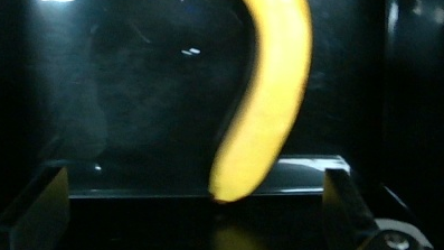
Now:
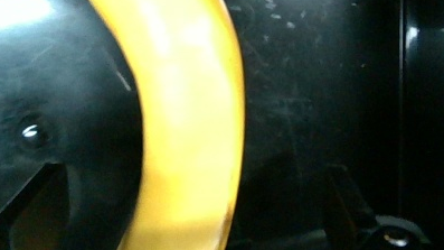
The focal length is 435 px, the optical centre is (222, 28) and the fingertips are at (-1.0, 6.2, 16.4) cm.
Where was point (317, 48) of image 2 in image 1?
[342, 9]
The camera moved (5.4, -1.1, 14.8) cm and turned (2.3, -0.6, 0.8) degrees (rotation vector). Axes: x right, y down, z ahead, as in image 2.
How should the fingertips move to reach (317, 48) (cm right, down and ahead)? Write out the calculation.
Match in image 1: (342, 9)
Lens distortion: small
Without the rotation = (342, 9) rotated by (-2.3, 0.6, -0.8) degrees = (347, 25)
Shift in x = 347 - 317 = 30 px
Pixels from centre = 347 - 222 = 125 px
Depth = (focal length * move right - pixels from centre * move ahead) / shift = (435 * 5.4 - 125 * 14.8) / 30 = (2349 - 1850) / 30 = 499 / 30 = 16.6 cm
Right of the camera = (x - centre x) * depth / focal length = (317 - 222) * 16.6 / 435 = 3.6 cm
Down from the camera = (y - centre y) * depth / focal length = (48 - 28) * 16.6 / 435 = 0.8 cm
Offset = (right, down, depth) - fingertips = (3.6, 0.8, 16.6) - (-1.0, 6.2, 16.4) = (4.6, -5.4, 0.2) cm
Would the fingertips close on that exact spot? no
